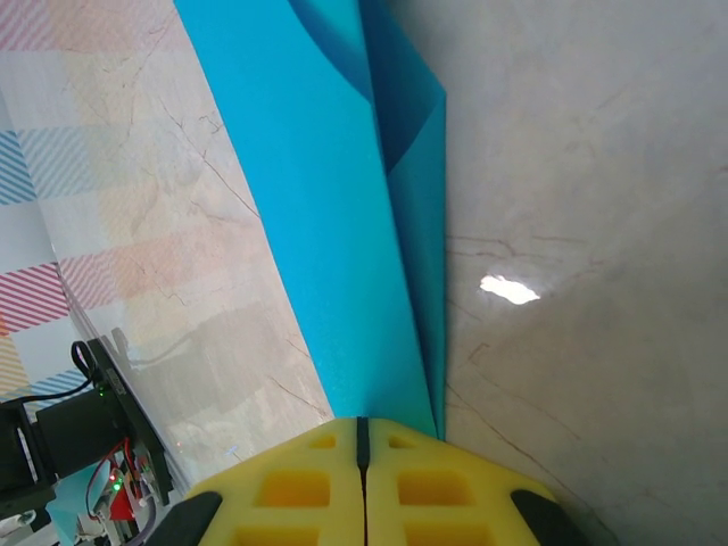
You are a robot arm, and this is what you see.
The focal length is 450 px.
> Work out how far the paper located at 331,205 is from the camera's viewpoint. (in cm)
Around 7 cm.
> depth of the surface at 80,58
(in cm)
About 19 cm.
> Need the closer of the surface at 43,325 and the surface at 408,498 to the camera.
That's the surface at 408,498.
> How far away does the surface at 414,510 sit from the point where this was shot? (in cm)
6 cm, roughly.
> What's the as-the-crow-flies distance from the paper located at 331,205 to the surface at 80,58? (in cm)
Around 18 cm.
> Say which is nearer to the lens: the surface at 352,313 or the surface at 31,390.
The surface at 352,313 is nearer the lens.
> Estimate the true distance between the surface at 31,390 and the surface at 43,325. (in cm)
approx 10 cm
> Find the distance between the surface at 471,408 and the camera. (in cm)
Maybe 7 cm.
